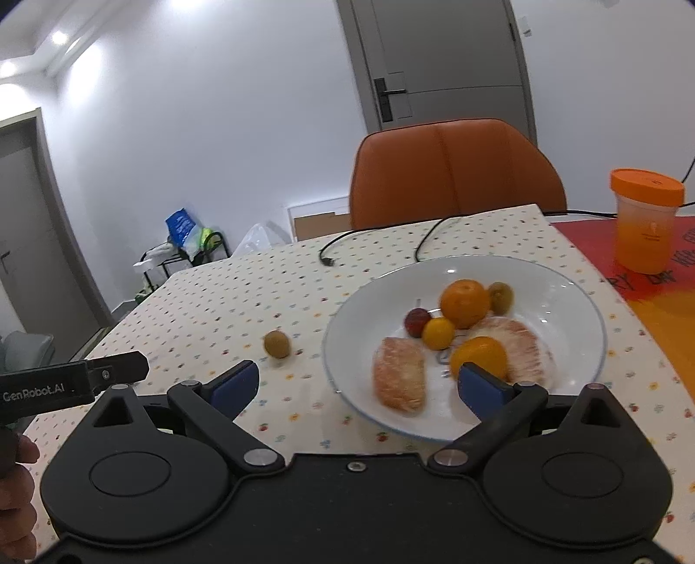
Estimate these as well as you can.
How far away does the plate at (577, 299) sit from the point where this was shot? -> 21.0 centimetres
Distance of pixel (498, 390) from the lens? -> 9.2 centimetres
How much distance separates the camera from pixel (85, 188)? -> 183.9 centimetres
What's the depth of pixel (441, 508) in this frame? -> 4.3 centimetres
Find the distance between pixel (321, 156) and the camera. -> 162.0 centimetres
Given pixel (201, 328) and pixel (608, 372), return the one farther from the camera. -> pixel (201, 328)
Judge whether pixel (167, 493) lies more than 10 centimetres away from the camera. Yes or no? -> no
